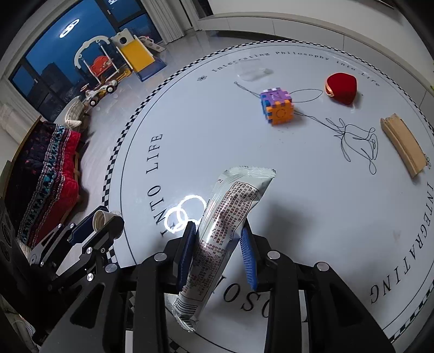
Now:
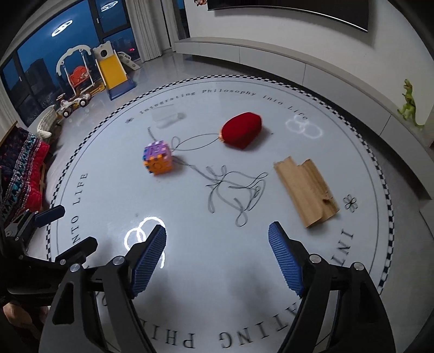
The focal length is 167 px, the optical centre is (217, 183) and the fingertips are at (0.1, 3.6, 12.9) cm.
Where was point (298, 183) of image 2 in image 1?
[407, 137]
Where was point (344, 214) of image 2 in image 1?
[425, 169]
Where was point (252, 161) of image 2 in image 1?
[360, 117]
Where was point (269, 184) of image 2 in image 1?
[379, 138]
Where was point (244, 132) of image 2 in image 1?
[350, 89]
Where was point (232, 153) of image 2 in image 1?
[341, 108]
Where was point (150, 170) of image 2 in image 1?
[271, 118]
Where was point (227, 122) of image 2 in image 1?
[329, 79]
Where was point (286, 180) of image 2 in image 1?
[397, 134]
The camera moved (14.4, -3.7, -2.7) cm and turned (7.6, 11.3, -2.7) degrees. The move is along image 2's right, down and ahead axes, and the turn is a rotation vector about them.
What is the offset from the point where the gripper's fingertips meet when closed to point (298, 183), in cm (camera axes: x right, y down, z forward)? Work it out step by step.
Match in image 1: (407, 137)
Lens distortion: too large to triangulate
Depth by eye: about 19.5 cm
Right of the camera: about 10.2 cm
Down from the camera: about 0.0 cm
Offset = (right, down, depth) - fingertips = (10.2, 0.0, 19.5) - (0.1, 3.6, 12.9) = (10.1, -3.6, 6.6) cm
Would the fingertips close on that exact spot? no
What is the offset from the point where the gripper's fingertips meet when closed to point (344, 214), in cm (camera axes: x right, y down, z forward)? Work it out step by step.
Match in image 1: (425, 169)
Lens distortion: too large to triangulate
Depth by eye: about 20.0 cm
Right of the camera: about 19.6 cm
Down from the camera: about 4.8 cm
Offset = (right, down, depth) - fingertips = (19.6, 4.8, 20.0) - (0.1, 3.6, 12.9) = (19.5, 1.2, 7.1) cm
Would the fingertips close on that exact spot? no
